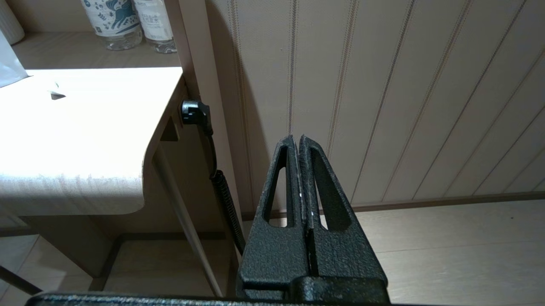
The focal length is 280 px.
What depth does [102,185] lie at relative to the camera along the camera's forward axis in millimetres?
274

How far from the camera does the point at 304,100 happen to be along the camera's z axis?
675 mm

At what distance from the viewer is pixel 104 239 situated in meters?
0.936

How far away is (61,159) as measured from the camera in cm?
27.6

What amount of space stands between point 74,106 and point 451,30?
2.280ft

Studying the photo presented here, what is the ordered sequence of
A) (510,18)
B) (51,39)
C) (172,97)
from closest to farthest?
(172,97), (51,39), (510,18)

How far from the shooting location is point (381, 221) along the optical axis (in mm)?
1021

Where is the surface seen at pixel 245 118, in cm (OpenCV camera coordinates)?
(-7.1, -8.5, 70.0)

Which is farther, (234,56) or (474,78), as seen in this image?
(474,78)

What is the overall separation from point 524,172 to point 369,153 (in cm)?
62.5

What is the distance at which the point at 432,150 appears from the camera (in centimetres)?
84.7

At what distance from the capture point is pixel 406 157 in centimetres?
86.1

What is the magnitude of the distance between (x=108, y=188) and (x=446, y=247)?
1.051 m

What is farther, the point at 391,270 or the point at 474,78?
the point at 391,270

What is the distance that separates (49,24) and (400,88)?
2.434 ft

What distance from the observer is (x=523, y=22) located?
577mm

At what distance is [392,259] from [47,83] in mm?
1006

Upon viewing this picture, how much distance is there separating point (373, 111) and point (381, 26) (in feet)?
0.727

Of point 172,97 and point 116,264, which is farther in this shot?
point 116,264

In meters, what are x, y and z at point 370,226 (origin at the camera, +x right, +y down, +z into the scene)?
(0.356, 0.275, 1.013)

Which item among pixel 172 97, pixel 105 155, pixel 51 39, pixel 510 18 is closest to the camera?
pixel 105 155

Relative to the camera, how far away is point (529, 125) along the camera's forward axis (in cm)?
80.1

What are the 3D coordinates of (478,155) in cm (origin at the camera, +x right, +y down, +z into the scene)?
(66.2, 1.3, 88.5)
